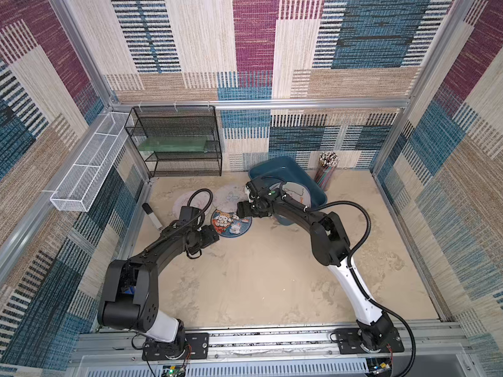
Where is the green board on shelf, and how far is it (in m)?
(153, 144), 1.002 m
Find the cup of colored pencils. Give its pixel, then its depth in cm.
(328, 160), 102.7 cm
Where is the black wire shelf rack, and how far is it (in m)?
(174, 142), 1.027 m
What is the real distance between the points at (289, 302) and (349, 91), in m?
0.838
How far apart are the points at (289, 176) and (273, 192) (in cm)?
42.4
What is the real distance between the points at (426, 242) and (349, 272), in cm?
49.3
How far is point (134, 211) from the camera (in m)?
1.149
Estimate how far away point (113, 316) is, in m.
0.442
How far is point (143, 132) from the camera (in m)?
1.030
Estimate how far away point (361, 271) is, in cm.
90.2
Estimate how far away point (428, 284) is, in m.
0.916
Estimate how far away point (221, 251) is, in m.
0.971
